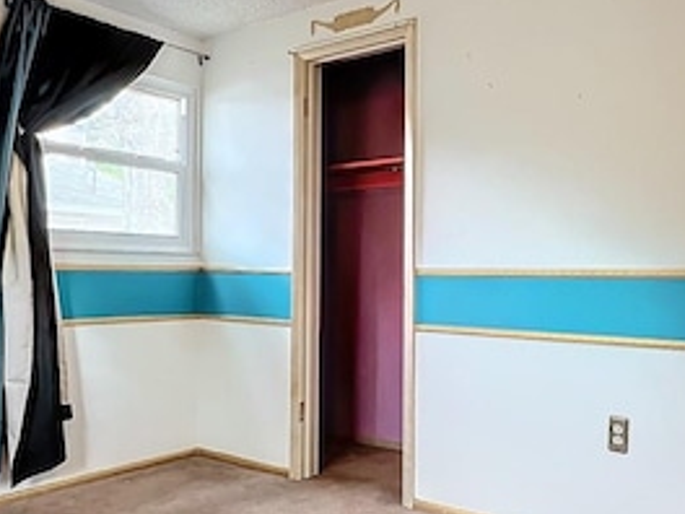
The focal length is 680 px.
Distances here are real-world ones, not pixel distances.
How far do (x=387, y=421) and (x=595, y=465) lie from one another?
1784 millimetres

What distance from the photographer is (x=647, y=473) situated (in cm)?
223

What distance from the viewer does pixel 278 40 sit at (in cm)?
359

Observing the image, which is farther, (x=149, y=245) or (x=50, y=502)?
(x=149, y=245)

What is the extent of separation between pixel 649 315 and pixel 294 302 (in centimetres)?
177

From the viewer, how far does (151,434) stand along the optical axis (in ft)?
12.1

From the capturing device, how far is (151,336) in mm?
3717

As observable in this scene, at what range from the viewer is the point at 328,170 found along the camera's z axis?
4.04 m

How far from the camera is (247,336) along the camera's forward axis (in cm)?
369

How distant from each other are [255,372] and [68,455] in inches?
36.4

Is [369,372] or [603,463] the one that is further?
[369,372]

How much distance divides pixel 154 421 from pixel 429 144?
6.72 ft

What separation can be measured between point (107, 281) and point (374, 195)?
1.52 meters

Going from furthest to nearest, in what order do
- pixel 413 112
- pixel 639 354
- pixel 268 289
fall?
pixel 268 289 → pixel 413 112 → pixel 639 354

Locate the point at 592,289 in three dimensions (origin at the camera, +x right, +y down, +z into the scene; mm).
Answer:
(927, 122, 2411)

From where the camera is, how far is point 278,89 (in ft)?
11.8

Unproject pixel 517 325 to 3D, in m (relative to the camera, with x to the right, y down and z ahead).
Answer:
(0.70, 0.28, 2.63)

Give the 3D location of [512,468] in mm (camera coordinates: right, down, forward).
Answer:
(680, 838, 2612)

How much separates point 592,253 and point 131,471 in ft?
8.26

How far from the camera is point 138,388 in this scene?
12.0 feet

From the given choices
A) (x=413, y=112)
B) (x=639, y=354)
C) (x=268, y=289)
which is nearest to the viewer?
(x=639, y=354)

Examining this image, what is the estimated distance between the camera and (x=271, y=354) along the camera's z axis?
11.7ft

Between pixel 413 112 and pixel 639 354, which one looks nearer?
pixel 639 354
